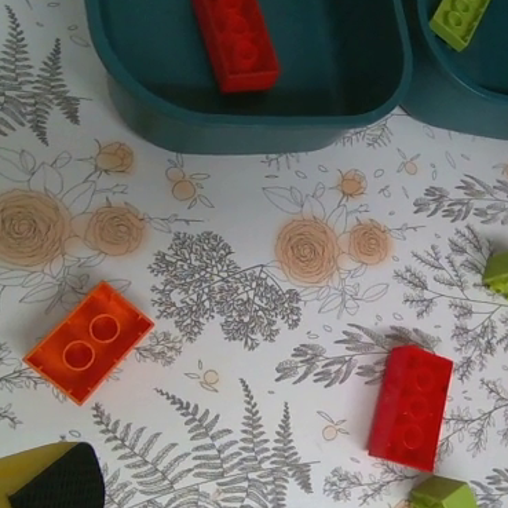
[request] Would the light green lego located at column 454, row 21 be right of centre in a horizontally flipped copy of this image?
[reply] no
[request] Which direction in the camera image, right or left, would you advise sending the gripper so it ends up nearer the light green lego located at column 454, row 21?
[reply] right
